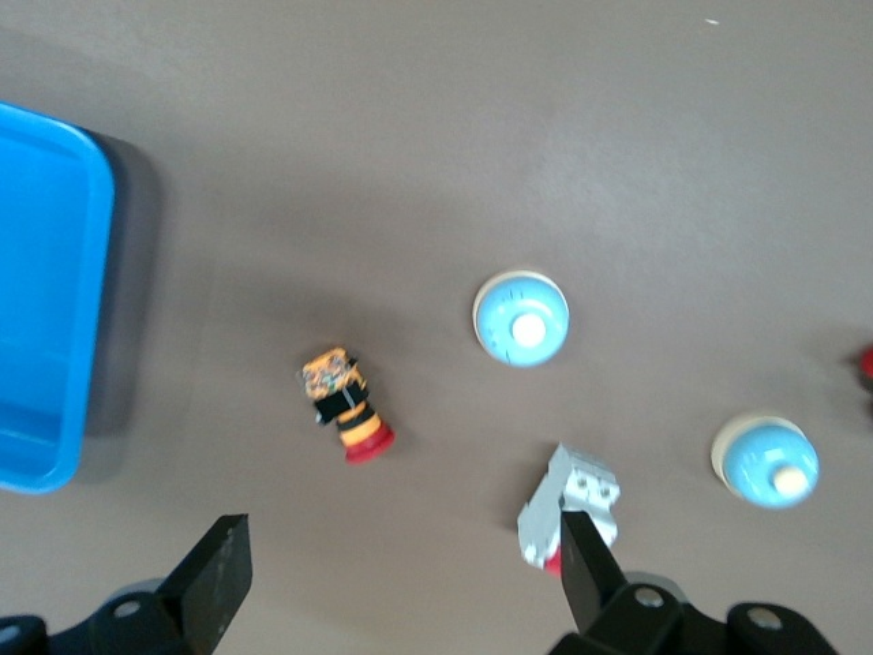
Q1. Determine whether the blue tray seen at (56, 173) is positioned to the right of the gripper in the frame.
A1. No

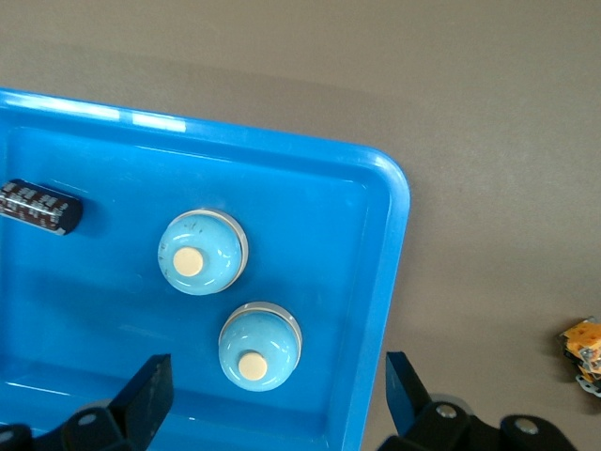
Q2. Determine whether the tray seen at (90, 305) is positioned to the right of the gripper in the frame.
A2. No

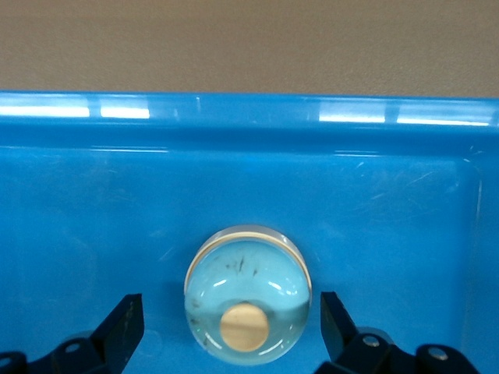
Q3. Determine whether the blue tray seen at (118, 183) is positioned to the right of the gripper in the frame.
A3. No

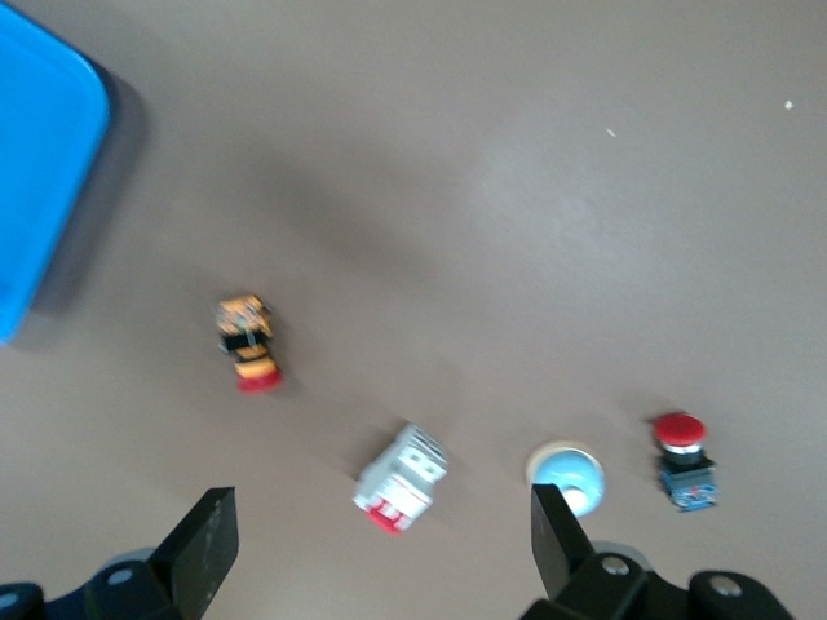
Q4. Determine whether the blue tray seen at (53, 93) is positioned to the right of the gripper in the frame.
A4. No

